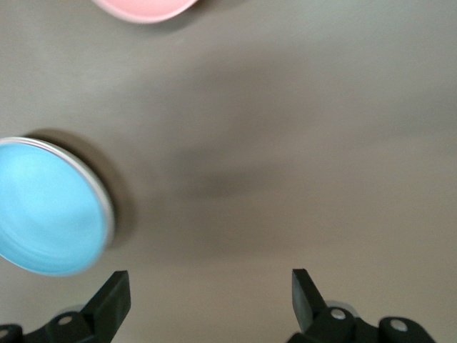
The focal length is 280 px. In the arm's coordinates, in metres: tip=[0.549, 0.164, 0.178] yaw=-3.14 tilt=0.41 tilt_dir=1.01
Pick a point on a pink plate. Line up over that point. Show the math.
Pink plate: at (136, 11)
Where the gripper would land: (254, 155)
Gap right in the picture ~ -0.112 m
Gap up in the picture ~ 0.147 m
Picture right, in the arm's axes = (cos(yaw), sin(yaw)) = (cos(-3.14), sin(-3.14)) = (-1.000, -0.002)
Picture up, in the arm's axes = (-sin(yaw), cos(yaw)) = (0.002, -1.000)
Move = gap right * picture right + gap up * picture up = -0.112 * (-1.000, -0.002) + 0.147 * (0.002, -1.000) = (0.112, -0.147) m
New position = tip + move = (0.549, 0.164) + (0.112, -0.147) = (0.661, 0.017) m
Length of the move = sqrt(0.112**2 + (-0.147)**2) = 0.185 m
Lined up before moving (within 0.02 m)? 0.185 >= 0.02, so no
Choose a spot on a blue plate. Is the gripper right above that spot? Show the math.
Blue plate: at (58, 216)
Where the gripper would land: (254, 155)
Gap right in the picture ~ -0.271 m
Gap up in the picture ~ -0.100 m
Picture right, in the arm's axes = (cos(yaw), sin(yaw)) = (cos(-3.14), sin(-3.14)) = (-1.000, -0.002)
Picture up, in the arm's axes = (-sin(yaw), cos(yaw)) = (0.002, -1.000)
Move = gap right * picture right + gap up * picture up = -0.271 * (-1.000, -0.002) + (-0.100) * (0.002, -1.000) = (0.271, 0.101) m
New position = tip + move = (0.549, 0.164) + (0.271, 0.101) = (0.820, 0.265) m
Length of the move = sqrt(0.271**2 + 0.101**2) = 0.289 m
Lined up (within 0.02 m)? 0.289 >= 0.02, so no
